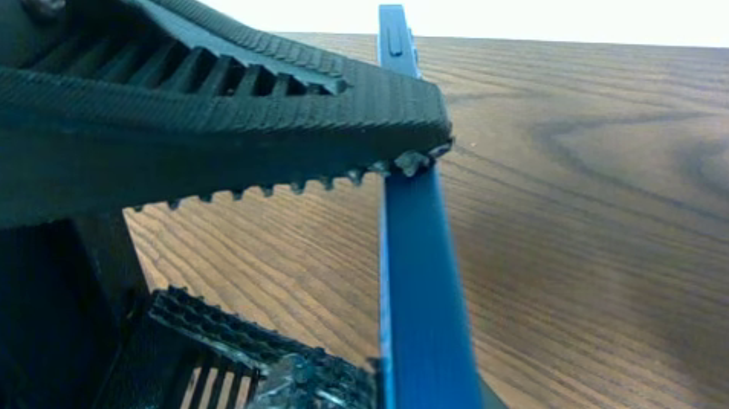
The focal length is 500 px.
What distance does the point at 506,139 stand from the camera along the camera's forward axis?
379 millimetres

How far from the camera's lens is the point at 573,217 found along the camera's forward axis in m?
0.315

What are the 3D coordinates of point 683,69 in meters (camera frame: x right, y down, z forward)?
(0.224, -0.095, 0.352)

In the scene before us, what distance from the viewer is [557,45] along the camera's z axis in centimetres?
42.3

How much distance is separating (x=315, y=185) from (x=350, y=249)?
8.9 cm

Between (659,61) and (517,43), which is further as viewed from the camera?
(517,43)

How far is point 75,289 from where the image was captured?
0.374 feet

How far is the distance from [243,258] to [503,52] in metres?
0.291

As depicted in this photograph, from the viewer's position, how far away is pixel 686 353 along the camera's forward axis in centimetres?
24.3

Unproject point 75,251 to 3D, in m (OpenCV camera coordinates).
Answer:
(-0.065, 0.010, 0.108)

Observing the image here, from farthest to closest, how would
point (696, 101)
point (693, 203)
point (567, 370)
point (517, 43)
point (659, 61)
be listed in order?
point (517, 43) → point (659, 61) → point (696, 101) → point (693, 203) → point (567, 370)

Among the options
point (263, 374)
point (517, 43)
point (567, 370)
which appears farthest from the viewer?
point (517, 43)

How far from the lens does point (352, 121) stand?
62 millimetres

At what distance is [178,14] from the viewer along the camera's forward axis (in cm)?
7.6

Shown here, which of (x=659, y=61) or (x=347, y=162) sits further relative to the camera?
(x=659, y=61)

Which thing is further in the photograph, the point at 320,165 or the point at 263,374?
the point at 263,374

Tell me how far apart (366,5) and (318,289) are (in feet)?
1.059

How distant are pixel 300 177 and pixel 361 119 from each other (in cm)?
1.1

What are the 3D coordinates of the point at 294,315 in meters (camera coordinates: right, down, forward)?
(-0.051, 0.080, 0.356)

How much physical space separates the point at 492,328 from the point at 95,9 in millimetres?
264

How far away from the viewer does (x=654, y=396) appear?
0.778ft

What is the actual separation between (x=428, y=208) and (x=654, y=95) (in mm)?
354

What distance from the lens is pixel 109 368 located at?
0.127 meters
